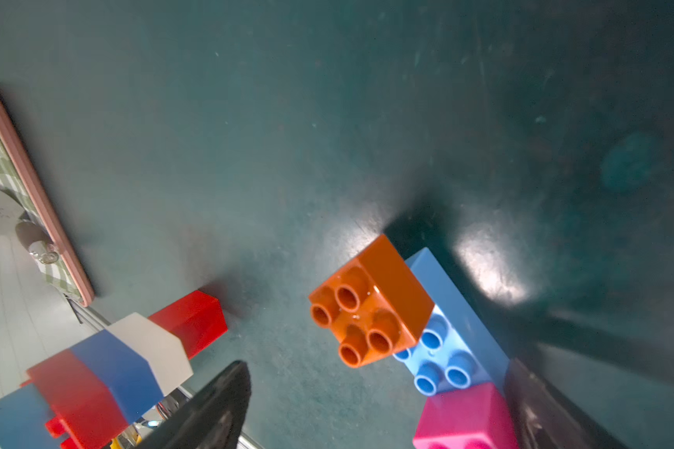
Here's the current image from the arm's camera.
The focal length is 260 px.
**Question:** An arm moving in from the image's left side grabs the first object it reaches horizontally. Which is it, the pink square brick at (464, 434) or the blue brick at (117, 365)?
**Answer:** the blue brick

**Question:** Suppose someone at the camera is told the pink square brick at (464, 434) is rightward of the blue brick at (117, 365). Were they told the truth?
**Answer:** yes

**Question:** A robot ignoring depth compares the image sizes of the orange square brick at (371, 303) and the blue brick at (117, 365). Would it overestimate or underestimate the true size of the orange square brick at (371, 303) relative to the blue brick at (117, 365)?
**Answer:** overestimate

